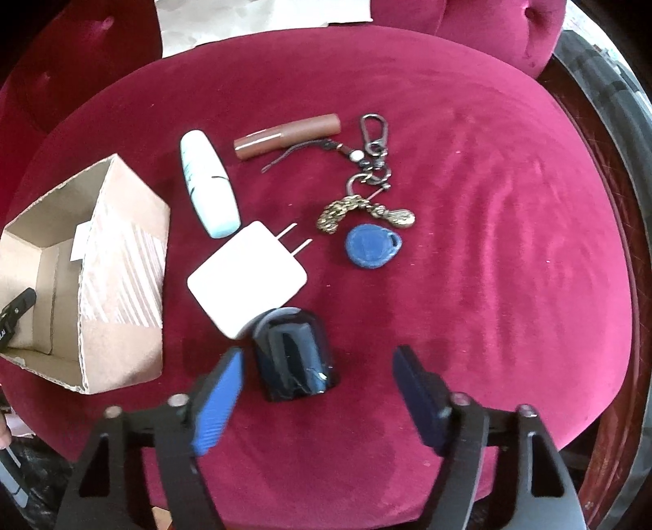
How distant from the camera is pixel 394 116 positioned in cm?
16.5

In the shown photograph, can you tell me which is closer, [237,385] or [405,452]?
[237,385]

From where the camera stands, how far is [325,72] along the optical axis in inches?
6.87

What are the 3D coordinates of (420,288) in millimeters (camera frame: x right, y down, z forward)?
(60, 4, 143)

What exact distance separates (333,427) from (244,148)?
184mm

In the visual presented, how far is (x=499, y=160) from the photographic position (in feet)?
0.530

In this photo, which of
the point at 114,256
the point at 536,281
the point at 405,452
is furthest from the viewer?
the point at 536,281

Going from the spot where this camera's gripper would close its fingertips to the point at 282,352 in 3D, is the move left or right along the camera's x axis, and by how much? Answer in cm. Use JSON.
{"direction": "left", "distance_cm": 1.9}

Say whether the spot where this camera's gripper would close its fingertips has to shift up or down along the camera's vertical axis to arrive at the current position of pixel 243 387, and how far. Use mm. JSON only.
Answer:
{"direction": "down", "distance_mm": 25}

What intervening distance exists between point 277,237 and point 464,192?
138 millimetres

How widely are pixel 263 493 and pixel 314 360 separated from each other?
112 millimetres

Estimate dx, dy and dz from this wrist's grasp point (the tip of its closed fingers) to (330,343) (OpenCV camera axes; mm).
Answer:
(3, -2, 8)

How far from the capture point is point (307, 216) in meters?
0.150

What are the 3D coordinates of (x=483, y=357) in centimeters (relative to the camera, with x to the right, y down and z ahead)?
(10.7, 5.0, 13.6)

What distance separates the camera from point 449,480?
0.129 feet

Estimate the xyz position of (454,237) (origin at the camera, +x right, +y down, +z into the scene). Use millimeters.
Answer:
(88, -30, 150)

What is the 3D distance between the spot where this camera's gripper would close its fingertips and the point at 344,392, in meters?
0.029

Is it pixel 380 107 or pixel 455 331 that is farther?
pixel 380 107

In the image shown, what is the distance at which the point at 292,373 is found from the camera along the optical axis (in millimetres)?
105

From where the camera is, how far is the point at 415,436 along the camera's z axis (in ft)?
0.417

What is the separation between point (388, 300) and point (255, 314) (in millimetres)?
75

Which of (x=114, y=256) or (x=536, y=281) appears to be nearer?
(x=114, y=256)

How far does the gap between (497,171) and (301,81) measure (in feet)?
0.624

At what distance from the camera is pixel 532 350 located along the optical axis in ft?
0.451

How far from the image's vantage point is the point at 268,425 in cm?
12.8

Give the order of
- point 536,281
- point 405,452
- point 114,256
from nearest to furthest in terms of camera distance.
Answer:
point 114,256 < point 405,452 < point 536,281

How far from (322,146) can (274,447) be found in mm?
199
